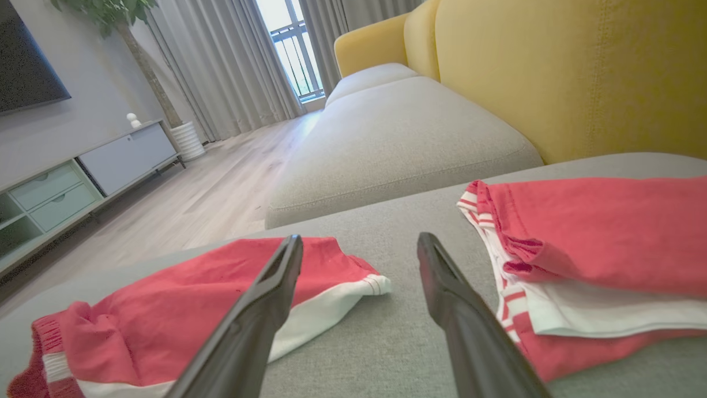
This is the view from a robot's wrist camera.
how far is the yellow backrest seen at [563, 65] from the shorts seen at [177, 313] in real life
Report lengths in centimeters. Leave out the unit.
59.4
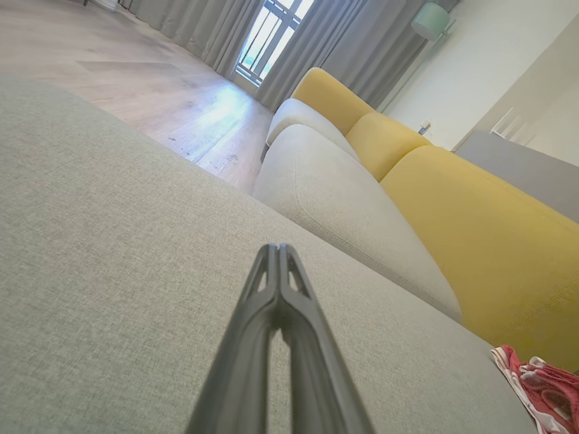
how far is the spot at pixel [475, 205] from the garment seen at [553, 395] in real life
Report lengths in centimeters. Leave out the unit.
71.9
